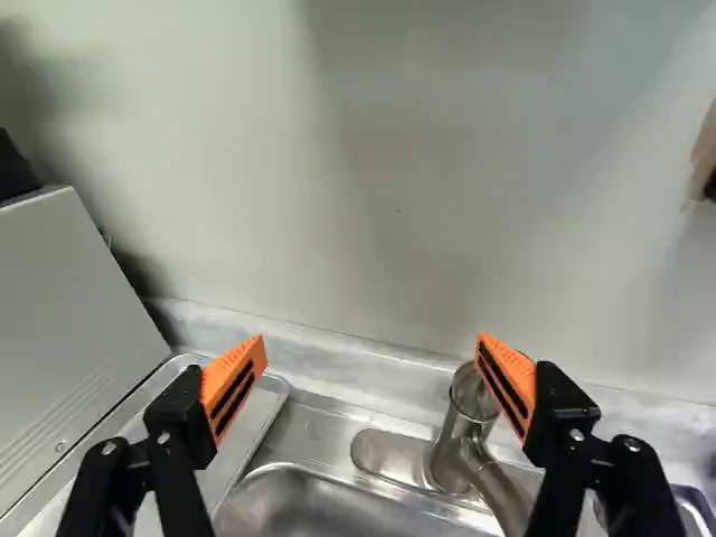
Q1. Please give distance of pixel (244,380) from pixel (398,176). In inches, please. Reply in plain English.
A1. Straight-line distance, pixel (244,380) to pixel (398,176): 8.7 inches.

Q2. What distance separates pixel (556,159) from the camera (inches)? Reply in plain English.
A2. Looking through the camera, pixel (556,159) is about 8.8 inches away.

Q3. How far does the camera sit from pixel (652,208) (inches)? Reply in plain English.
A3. The camera is separated from pixel (652,208) by 8.8 inches.

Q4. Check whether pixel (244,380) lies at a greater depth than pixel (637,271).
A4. nope

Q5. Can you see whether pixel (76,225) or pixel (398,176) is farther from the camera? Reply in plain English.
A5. Comparing pixel (398,176) and pixel (76,225), the more distant object is pixel (76,225).

